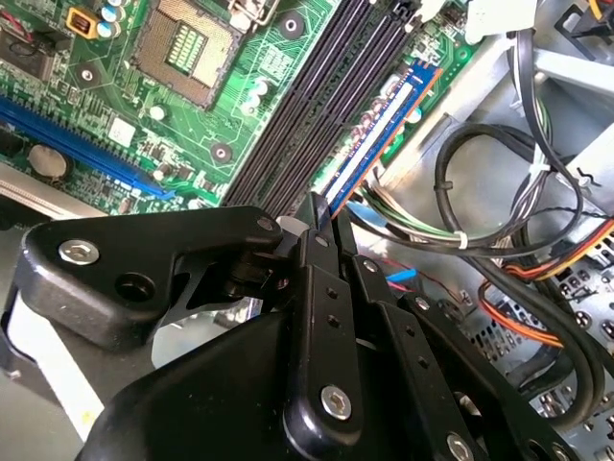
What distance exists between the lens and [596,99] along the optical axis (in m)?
0.169

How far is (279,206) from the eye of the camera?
0.732ft

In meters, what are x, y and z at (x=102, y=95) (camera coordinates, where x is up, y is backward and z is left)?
(0.070, -0.196, 0.106)

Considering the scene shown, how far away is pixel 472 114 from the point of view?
0.209 m

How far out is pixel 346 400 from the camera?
0.064 metres

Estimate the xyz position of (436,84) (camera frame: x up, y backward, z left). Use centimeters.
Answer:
(7.3, -19.0, -6.6)

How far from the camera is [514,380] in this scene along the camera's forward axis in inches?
8.24

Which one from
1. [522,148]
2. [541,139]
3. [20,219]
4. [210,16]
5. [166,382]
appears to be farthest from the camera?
[20,219]

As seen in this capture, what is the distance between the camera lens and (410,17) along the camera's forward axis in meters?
0.163

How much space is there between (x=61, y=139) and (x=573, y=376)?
1.039ft

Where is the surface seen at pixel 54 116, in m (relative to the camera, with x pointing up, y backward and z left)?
(0.061, -0.202, 0.136)

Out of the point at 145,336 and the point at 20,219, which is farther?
the point at 20,219

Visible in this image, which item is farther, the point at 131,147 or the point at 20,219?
the point at 20,219

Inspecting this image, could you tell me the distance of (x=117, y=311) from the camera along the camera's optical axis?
0.063 m

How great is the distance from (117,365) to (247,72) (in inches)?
6.30

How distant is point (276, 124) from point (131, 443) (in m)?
0.171

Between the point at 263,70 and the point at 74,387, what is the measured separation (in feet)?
0.541

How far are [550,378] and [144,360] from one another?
224 mm

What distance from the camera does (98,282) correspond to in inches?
2.57

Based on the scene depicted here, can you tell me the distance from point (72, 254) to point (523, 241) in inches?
8.35

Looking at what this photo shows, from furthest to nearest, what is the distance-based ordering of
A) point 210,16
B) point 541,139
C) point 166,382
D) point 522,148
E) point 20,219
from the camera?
point 20,219 > point 522,148 > point 210,16 > point 541,139 > point 166,382

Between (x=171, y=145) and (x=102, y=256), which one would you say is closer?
(x=102, y=256)

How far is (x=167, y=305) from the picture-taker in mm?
70
